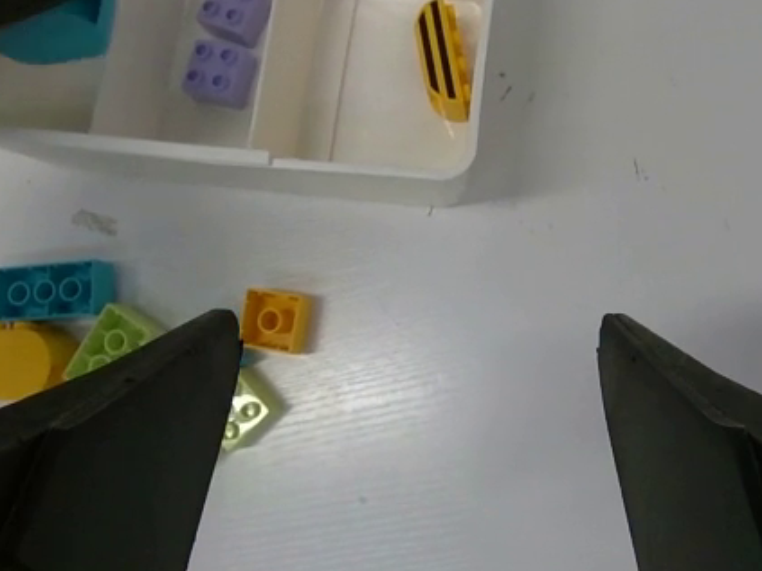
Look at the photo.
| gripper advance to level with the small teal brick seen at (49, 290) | 16 cm |
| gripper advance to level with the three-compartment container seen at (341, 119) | 24 cm |
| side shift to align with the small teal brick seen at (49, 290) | 22 cm to the left |
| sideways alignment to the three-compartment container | 6 cm to the left |
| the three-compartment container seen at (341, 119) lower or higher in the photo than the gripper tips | higher |
